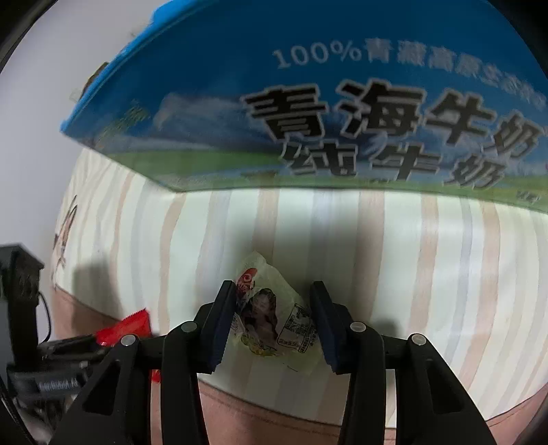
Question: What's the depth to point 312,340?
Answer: 0.104 meters.

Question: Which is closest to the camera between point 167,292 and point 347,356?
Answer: Point 347,356.

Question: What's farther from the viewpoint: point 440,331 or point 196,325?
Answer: Point 440,331.

